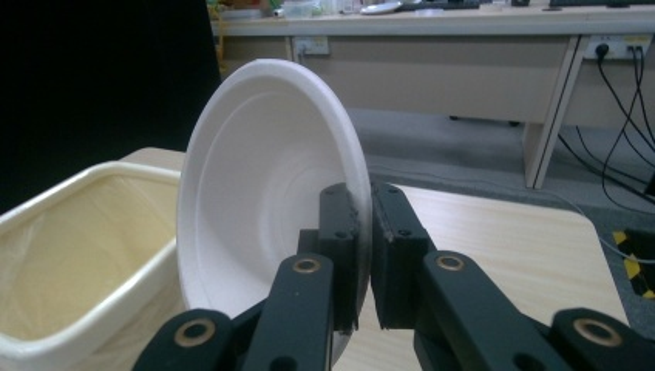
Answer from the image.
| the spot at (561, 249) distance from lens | 0.38m |
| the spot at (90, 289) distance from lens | 0.31m |
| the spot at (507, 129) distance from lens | 2.13m |
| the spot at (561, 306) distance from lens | 0.32m |
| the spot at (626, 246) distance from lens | 1.27m |
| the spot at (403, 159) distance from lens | 1.90m |
